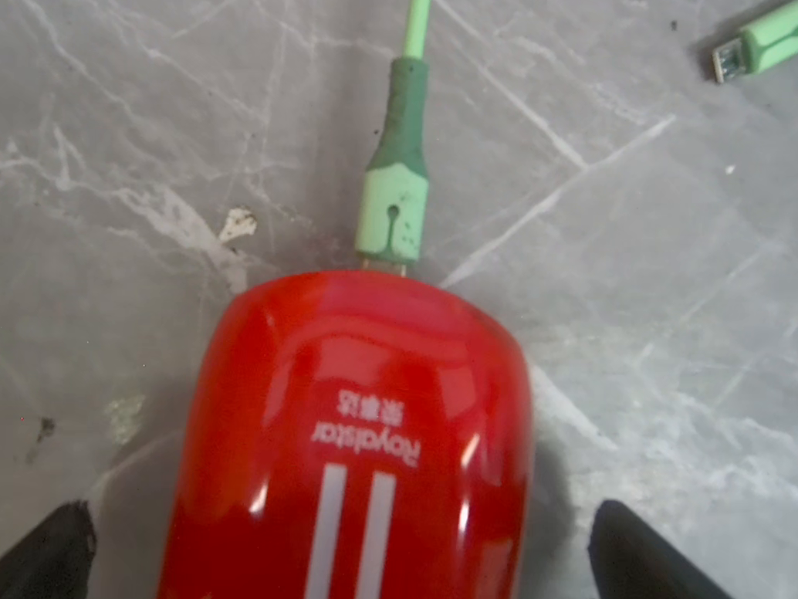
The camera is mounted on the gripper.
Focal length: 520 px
Check the wrist cam and decide if the hand goes up or down to aim at the electric shaver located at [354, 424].

up

Check the wrist cam and decide if the hand goes up or down to aim at the green plug.

up

Check the wrist cam and decide if the hand goes up or down to aim at the flat-tipped connector.

up

